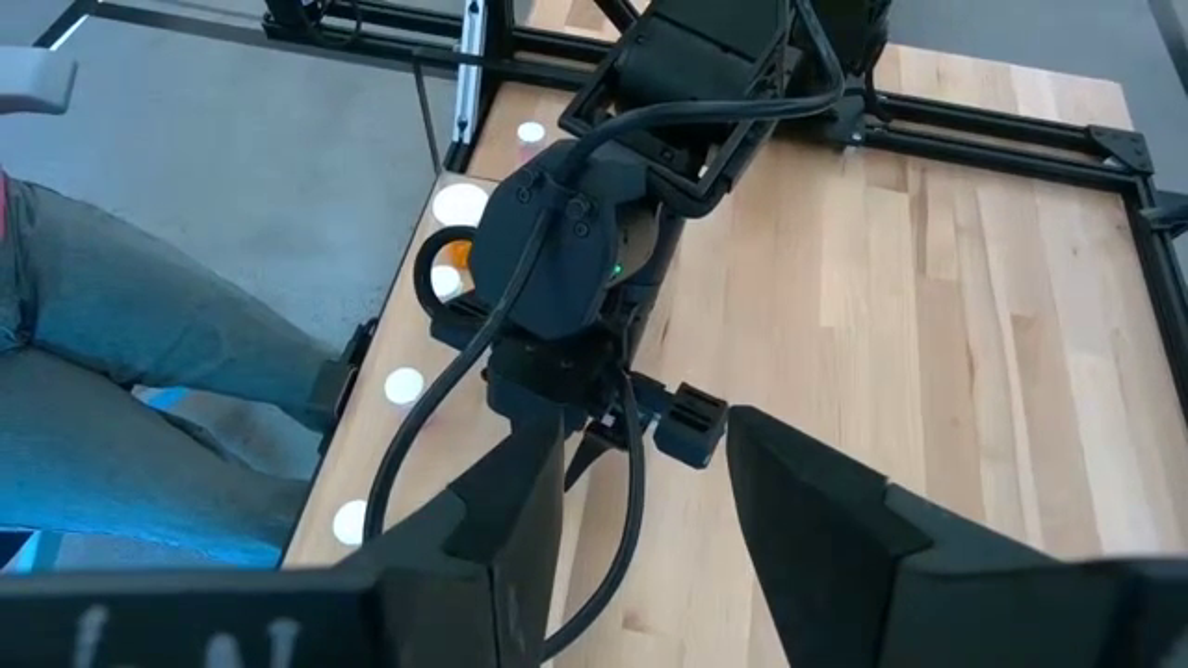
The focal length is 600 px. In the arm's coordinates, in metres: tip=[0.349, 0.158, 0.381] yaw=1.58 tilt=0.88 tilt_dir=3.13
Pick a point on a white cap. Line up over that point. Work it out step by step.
White cap: at (405, 381)
Spot straight below the gripper: (598, 614)
Offset right in the image: about -0.137 m
Offset up in the image: about 0.137 m
Image right, in the arm's axes = (cos(yaw), sin(yaw)) = (cos(1.58), sin(1.58)) = (-0.009, 1.000)
Image up, in the arm's axes = (-sin(yaw), cos(yaw)) = (-1.000, -0.009)
Move = offset right * image right + offset up * image up = -0.137 * (-0.009, 1.000) + 0.137 * (-1.000, -0.009) = (-0.136, -0.138) m
New position = tip + move = (0.349, 0.158) + (-0.136, -0.138) = (0.213, 0.020) m
Length of the move = sqrt((-0.136)^2 + (-0.138)^2) = 0.194 m
Lined up already (within 0.02 m)? 0.194 >= 0.02, so no
